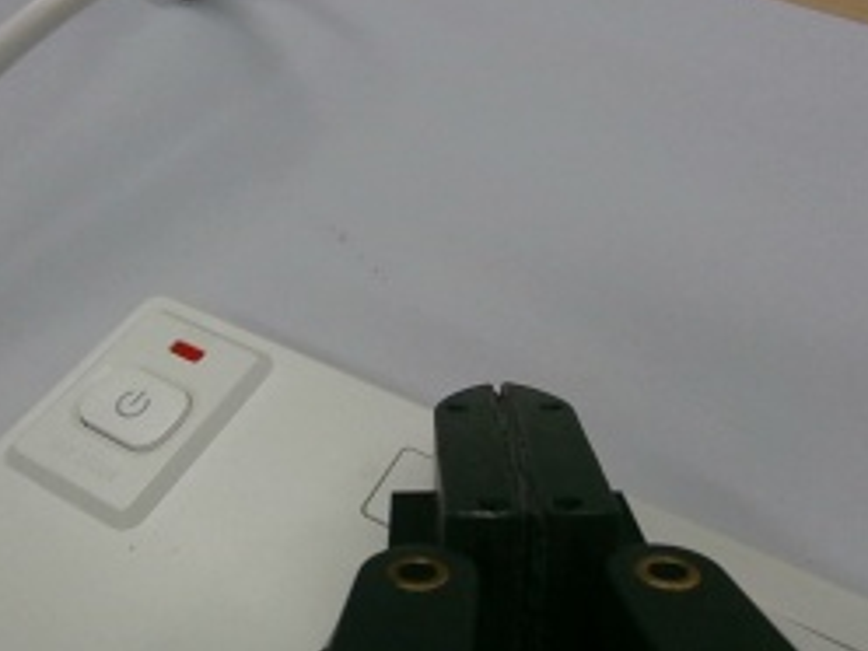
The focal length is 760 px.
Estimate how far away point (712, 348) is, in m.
0.165
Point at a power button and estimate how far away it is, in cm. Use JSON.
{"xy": [131, 407], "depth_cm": 12.6}
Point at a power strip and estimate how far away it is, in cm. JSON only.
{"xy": [141, 547], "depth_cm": 11.3}
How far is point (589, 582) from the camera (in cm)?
7.7
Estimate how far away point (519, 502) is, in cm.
8.0
